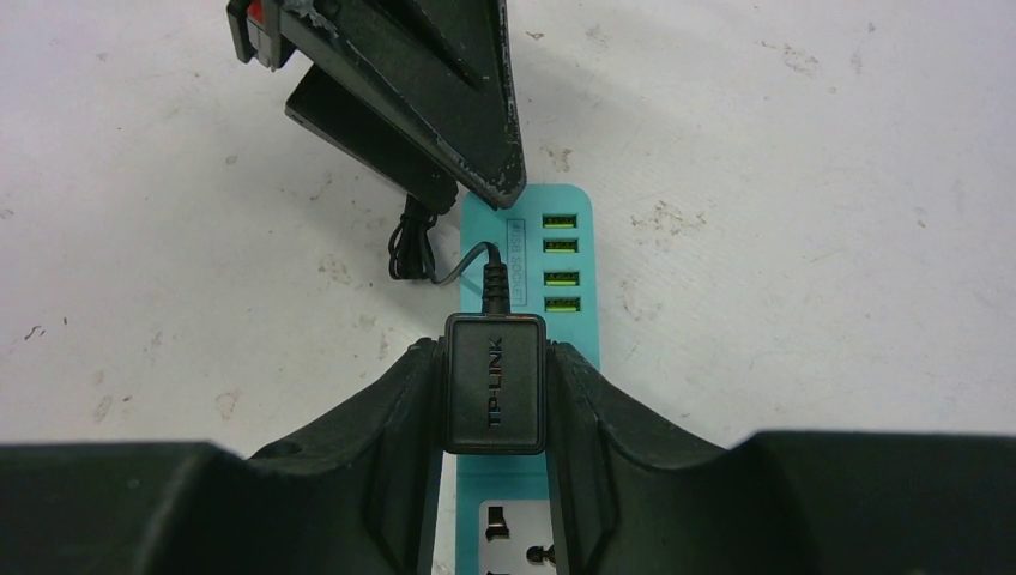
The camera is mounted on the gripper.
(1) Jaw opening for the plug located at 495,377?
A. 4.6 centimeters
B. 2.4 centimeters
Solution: B
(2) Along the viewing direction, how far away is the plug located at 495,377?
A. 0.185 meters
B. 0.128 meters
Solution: B
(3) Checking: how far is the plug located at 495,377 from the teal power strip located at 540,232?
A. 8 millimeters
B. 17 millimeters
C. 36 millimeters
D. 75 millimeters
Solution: D
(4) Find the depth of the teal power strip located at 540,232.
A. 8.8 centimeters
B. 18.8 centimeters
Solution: B
